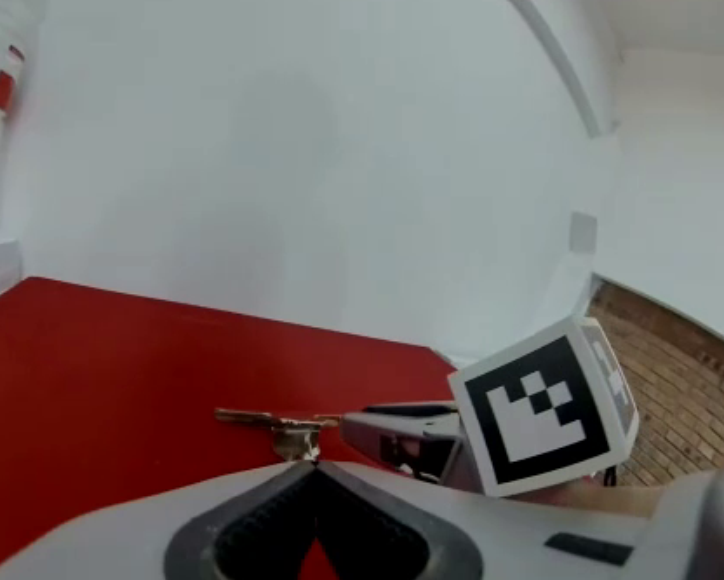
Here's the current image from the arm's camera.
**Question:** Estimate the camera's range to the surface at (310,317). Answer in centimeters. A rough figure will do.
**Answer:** Approx. 66 cm.

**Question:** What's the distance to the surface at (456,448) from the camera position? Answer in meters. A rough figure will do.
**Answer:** Approx. 0.13 m.

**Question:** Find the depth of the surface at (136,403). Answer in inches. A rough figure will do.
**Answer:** Approx. 8 in.

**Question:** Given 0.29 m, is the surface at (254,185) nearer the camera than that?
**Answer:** No.

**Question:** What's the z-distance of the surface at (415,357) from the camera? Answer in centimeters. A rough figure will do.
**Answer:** Approx. 77 cm.

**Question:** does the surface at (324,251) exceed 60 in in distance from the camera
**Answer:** No.

